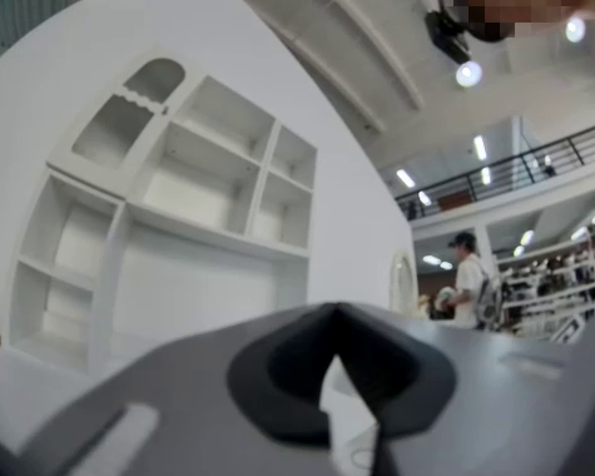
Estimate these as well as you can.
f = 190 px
Is distance camera to the spot at (476, 154) smaller than 200 cm? (Y/N)

N.

Say how far the spot at (228, 123) is from the spot at (284, 153). Report lengths in centimeters.

~35.2 cm.

How far back from the lens is the spot at (213, 317)? Report lengths in centimeters.

~75.6 cm.

Could you work out the distance between the spot at (333, 157) and the spot at (212, 294)? Report lengths in centimeters.

~131.5 cm.

